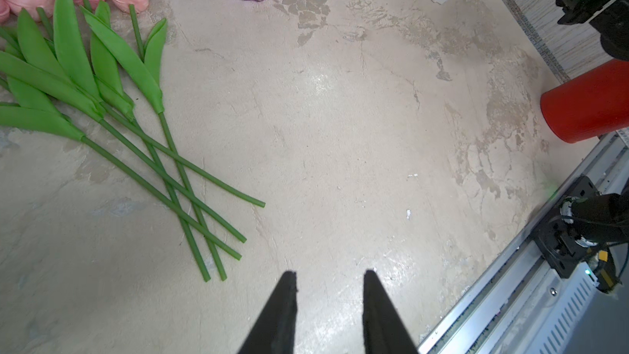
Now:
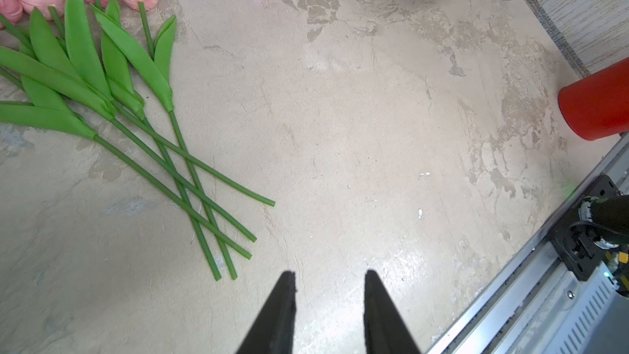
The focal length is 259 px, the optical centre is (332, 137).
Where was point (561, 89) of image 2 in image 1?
[543, 93]
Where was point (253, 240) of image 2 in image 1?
[243, 241]
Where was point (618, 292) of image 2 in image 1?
[599, 288]
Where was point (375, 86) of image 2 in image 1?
[364, 89]
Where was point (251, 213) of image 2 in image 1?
[241, 214]
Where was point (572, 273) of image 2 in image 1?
[555, 271]
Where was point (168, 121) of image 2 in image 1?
[158, 123]
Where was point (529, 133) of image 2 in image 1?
[513, 136]
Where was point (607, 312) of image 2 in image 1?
[588, 308]
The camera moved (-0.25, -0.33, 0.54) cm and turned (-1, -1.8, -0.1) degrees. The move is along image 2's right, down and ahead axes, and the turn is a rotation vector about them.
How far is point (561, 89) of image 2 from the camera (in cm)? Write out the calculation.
In image 1: (543, 93)
Lens distortion: small
Corrected for the turn = (543, 93) rotated by (1, 1.8, 0.1) degrees = (558, 87)
Disparity in x = 558 - 561 = -3 px, too small to triangulate
Depth by eye ≈ 50.2 cm
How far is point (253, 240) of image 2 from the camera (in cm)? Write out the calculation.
In image 1: (243, 241)
Lens distortion: small, but non-square pixels can throw off triangulation
Depth by eye ≈ 25.1 cm
